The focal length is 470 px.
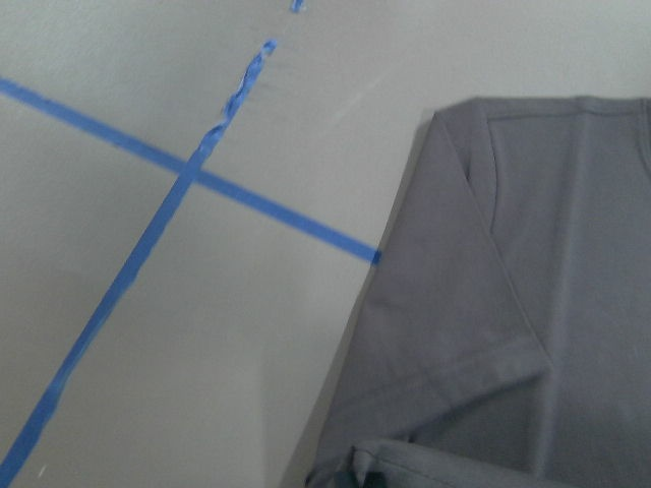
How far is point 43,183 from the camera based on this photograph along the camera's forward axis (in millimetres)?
279

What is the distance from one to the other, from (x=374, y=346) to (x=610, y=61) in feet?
0.983

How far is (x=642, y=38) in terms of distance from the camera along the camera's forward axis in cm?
38.5

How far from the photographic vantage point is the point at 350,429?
0.258 m

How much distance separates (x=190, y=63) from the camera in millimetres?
319

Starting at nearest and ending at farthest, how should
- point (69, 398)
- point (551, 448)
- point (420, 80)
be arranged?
point (69, 398) < point (551, 448) < point (420, 80)

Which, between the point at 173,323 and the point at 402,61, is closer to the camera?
the point at 173,323

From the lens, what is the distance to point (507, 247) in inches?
12.07

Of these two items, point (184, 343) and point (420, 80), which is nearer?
point (184, 343)

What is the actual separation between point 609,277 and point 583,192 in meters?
0.061

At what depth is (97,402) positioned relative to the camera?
0.245 metres

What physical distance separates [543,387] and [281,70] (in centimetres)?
26.4

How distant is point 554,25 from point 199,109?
0.939 ft

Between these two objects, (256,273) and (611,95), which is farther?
(611,95)

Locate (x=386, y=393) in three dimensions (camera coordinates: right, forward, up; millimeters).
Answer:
(34, 266, -83)

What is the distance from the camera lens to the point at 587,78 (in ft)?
1.189

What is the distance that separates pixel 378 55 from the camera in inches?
13.49

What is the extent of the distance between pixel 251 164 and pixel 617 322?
25.4cm

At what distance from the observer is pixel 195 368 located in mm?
257

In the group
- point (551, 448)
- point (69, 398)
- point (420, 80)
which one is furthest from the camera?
point (420, 80)

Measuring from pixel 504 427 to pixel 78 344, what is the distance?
240 millimetres

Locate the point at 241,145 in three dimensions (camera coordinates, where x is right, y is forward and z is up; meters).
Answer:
(-0.054, 0.305, 0.065)

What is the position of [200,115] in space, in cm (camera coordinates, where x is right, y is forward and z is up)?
(-8.1, 30.8, 8.5)
